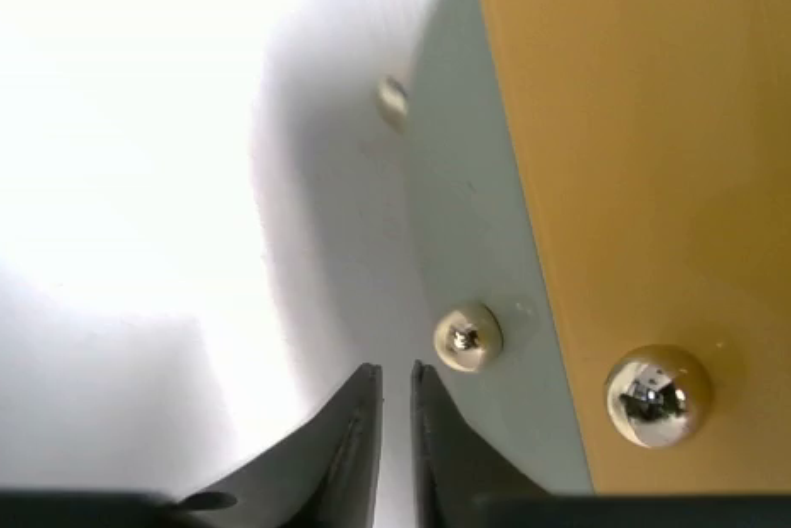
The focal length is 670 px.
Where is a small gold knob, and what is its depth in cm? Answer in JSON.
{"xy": [659, 394], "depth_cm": 13.6}
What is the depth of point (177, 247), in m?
0.220
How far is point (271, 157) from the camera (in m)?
0.232
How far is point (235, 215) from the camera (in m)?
0.228
